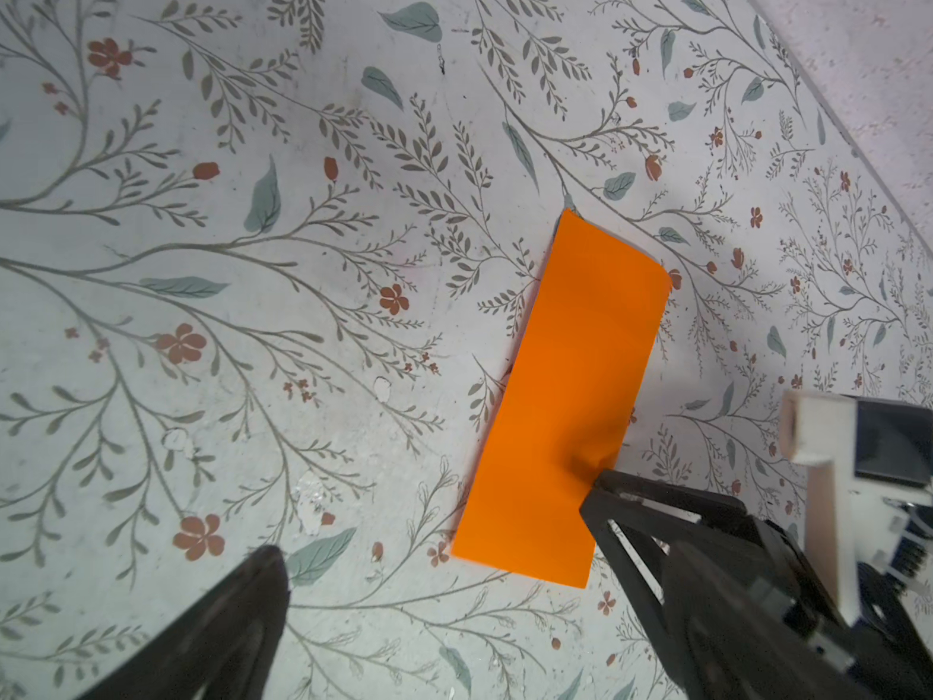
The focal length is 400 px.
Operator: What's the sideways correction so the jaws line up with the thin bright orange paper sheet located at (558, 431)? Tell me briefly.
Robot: 5.0 cm right.
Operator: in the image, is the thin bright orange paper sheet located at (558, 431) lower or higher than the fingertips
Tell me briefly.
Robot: The thin bright orange paper sheet located at (558, 431) is higher in the image.
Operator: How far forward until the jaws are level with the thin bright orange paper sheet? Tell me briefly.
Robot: Roughly 12.9 cm ahead of the tips.
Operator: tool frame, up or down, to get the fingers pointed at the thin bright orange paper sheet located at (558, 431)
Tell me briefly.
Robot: It's down in the gripper's frame.
